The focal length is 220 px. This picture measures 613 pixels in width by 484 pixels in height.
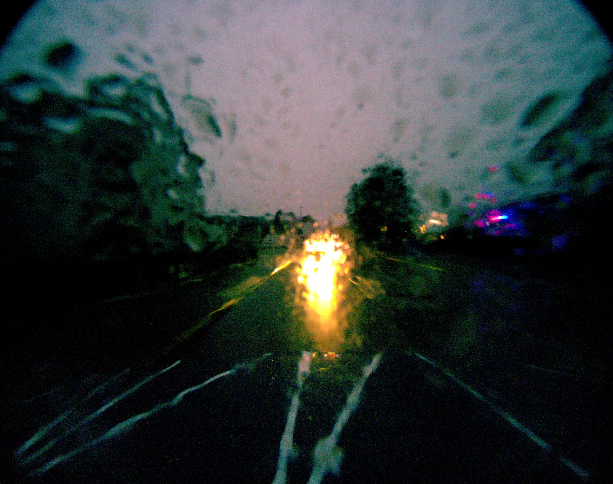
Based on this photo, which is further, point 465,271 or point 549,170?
point 549,170

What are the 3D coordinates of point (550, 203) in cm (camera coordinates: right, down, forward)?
(1511, -254, 1341)

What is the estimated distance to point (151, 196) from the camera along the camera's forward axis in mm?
12675

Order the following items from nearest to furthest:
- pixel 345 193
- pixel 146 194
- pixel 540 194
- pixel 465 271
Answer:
pixel 465 271, pixel 146 194, pixel 540 194, pixel 345 193

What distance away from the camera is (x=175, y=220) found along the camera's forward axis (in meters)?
15.0

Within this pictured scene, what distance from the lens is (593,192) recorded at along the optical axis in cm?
1163

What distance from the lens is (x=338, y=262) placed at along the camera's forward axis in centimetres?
1680

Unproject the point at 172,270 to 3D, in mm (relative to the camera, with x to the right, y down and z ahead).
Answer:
(-4573, 897, 7303)

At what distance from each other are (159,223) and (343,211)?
4113 cm

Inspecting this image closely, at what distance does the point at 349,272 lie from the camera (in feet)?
35.0

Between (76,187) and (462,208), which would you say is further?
(462,208)

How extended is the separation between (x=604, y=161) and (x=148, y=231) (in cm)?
2593

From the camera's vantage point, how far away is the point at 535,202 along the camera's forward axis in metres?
15.0

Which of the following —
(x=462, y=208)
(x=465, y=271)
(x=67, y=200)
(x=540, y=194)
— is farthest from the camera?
(x=462, y=208)

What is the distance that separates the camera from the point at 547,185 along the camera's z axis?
1451 centimetres

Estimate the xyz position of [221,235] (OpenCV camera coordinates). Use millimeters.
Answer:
(-10986, -1114, 27408)

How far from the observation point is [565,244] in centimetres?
1266

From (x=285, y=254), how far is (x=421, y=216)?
26985 mm

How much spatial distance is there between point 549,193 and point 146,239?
25947 mm

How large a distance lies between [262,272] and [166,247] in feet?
24.4

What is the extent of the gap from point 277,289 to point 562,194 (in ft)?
63.0

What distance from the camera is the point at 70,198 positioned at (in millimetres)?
8292
